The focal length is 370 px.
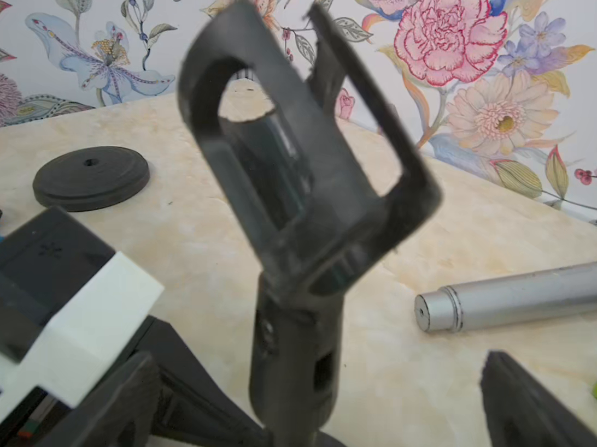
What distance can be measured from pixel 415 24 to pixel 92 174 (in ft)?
1.53

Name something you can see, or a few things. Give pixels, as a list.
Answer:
- U-shaped clip (296, 138)

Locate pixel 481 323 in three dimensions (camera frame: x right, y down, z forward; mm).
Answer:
(136, 67, 274)

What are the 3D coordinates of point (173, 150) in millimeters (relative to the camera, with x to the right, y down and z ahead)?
(-166, -95, 494)

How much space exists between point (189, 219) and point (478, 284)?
0.27m

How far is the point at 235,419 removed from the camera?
0.18 metres

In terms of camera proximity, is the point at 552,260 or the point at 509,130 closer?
the point at 552,260

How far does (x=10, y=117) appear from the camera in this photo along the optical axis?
576 mm

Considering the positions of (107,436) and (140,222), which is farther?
(140,222)

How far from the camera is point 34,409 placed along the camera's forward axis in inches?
6.08

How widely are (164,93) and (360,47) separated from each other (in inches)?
15.36

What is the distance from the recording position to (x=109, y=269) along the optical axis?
0.12 m

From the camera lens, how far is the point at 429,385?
260 mm

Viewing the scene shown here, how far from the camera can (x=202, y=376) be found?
7.28 inches

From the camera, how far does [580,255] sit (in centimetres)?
37.1

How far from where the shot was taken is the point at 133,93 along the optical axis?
2.219 ft

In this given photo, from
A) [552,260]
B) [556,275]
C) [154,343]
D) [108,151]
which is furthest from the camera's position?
[108,151]

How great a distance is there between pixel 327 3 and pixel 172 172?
1.288 ft
